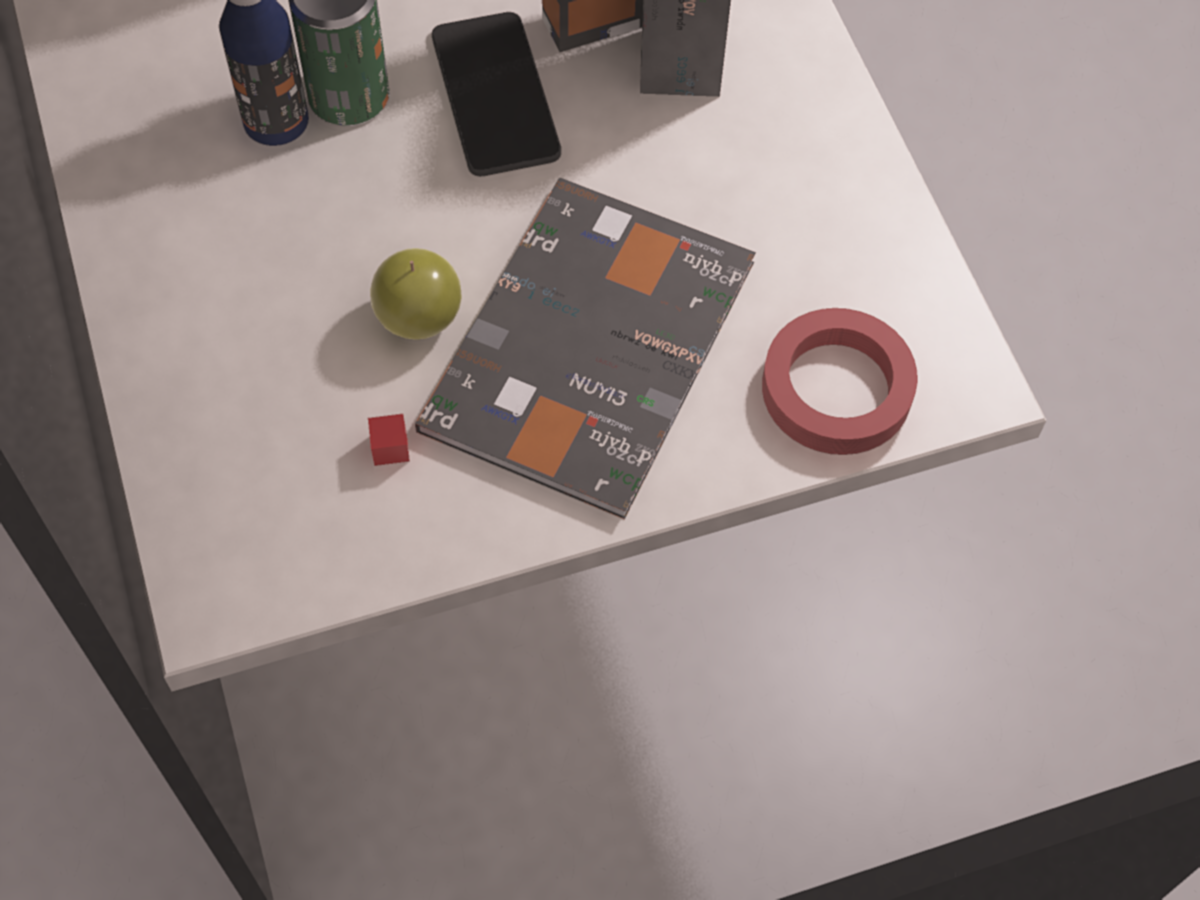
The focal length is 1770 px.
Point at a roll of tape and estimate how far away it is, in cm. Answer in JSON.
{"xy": [858, 338], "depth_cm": 131.3}
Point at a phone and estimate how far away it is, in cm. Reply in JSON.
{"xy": [495, 94], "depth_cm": 142.7}
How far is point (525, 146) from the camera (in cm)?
140.2
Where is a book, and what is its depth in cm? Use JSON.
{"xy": [587, 347], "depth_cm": 130.7}
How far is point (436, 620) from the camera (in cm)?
187.9
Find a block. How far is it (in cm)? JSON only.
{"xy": [388, 439], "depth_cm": 125.5}
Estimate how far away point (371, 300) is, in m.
1.297
